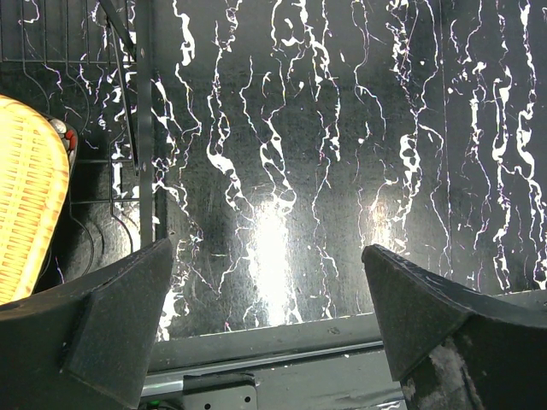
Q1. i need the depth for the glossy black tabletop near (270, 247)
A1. About 352 millimeters.

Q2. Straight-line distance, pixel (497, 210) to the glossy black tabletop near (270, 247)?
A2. About 295 millimeters.

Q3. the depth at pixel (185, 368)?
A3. About 343 millimeters.

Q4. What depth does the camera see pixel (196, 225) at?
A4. About 336 millimeters.

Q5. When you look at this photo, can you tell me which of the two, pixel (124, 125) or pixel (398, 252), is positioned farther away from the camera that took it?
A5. Pixel (398, 252).

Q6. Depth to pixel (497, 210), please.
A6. About 415 millimeters.

